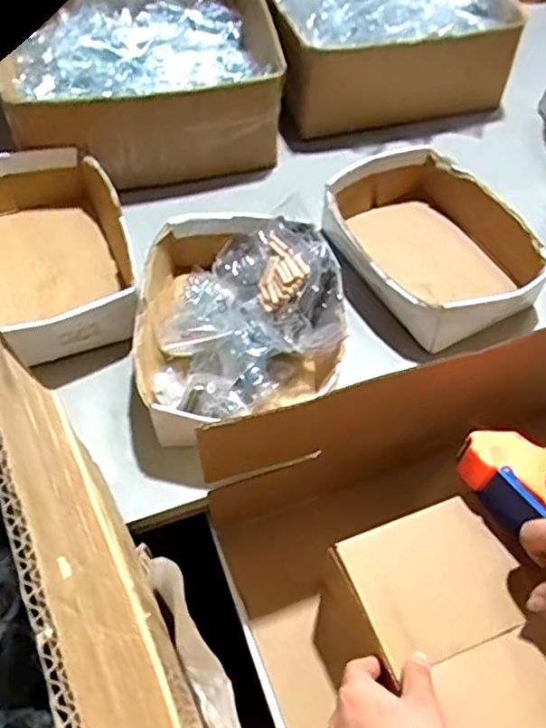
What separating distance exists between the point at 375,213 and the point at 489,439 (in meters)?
0.377

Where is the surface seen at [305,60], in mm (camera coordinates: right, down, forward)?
(43, -380, 812)

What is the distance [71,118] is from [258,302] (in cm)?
32.4

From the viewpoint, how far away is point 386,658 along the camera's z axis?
1.544 feet

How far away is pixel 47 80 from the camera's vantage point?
2.598 feet

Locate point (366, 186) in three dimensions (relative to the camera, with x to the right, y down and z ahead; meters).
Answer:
(0.116, -0.218, 0.783)

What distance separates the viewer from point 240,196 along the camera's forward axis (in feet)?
2.704

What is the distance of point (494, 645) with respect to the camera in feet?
1.550

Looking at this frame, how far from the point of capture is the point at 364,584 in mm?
500

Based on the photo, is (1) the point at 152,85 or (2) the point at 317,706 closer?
(2) the point at 317,706

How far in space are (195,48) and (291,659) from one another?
2.532 ft

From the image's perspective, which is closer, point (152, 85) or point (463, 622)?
point (463, 622)

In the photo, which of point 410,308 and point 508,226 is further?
point 508,226

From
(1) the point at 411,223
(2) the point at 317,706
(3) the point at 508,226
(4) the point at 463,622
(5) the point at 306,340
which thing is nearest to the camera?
(4) the point at 463,622

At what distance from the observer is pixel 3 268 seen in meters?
0.719

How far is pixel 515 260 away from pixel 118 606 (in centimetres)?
58.3

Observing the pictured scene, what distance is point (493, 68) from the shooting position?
94.8 cm

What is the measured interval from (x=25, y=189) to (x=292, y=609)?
571 mm

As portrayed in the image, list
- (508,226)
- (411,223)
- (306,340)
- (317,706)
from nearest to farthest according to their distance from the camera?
(317,706) < (306,340) < (508,226) < (411,223)

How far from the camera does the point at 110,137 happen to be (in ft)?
2.511

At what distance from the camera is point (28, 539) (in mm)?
203

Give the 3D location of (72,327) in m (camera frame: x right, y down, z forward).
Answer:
(-0.195, -0.034, 0.630)

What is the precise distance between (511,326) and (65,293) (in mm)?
495
